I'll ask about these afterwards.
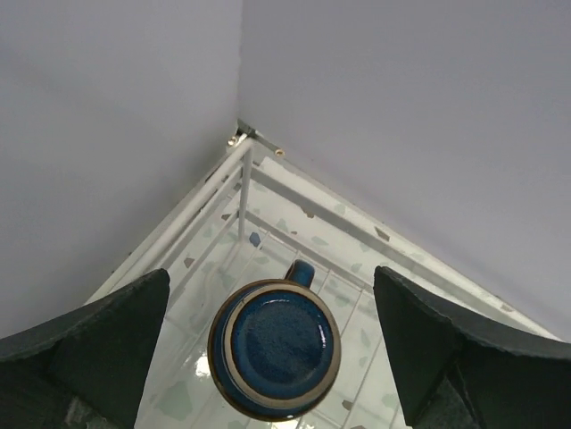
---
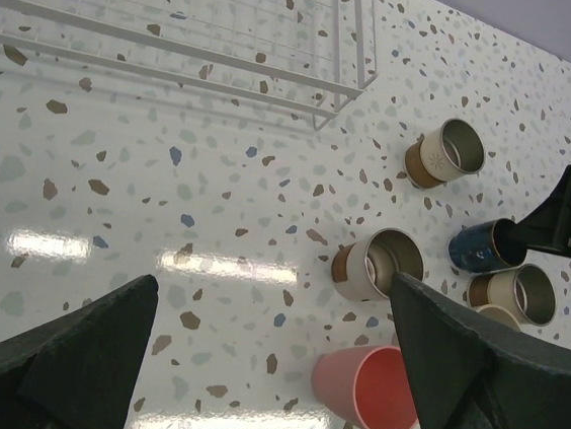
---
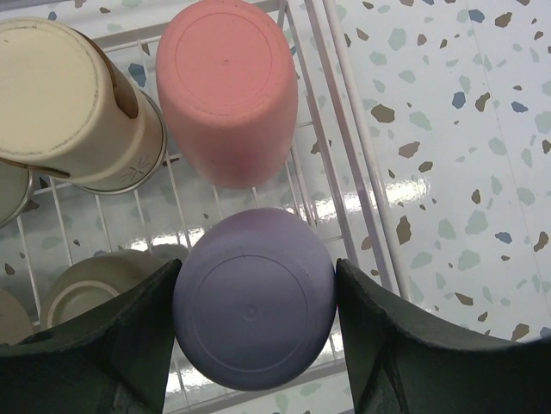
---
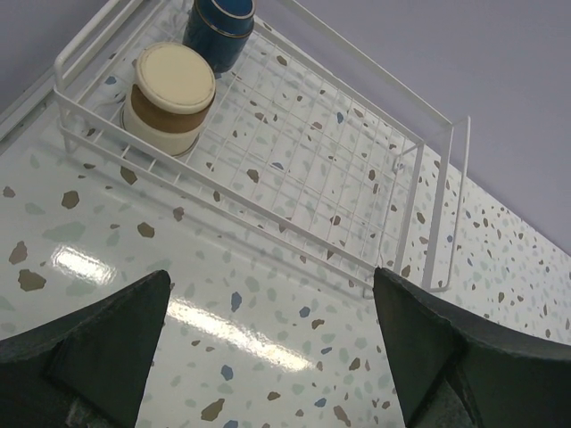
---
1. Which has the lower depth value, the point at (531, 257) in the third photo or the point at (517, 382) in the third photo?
The point at (517, 382) in the third photo.
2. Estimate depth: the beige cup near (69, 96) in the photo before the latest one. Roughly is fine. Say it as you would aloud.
One hundred forty-four millimetres.
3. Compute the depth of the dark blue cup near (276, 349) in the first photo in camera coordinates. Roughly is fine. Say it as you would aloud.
One hundred forty-six millimetres.
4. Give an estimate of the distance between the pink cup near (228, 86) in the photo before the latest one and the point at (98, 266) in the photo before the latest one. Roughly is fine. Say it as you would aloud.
One hundred nineteen millimetres.
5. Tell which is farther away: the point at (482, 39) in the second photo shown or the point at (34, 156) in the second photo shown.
The point at (482, 39) in the second photo shown.
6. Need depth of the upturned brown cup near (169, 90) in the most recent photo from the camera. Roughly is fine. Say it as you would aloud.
Two hundred seventy-six millimetres.
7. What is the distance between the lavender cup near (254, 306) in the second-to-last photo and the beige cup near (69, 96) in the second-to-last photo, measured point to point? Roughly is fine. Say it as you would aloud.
One hundred twenty millimetres.
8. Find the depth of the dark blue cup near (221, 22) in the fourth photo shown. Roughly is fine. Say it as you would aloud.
Three hundred forty millimetres.
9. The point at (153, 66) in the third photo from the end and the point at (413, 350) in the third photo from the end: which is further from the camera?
The point at (153, 66) in the third photo from the end.
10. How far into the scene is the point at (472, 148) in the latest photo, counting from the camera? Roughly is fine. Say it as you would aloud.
Six hundred eighteen millimetres.
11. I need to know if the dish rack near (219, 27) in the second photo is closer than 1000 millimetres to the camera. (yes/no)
Yes.
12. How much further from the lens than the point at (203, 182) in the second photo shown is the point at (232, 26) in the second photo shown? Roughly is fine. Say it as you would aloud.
Sixty-eight millimetres.
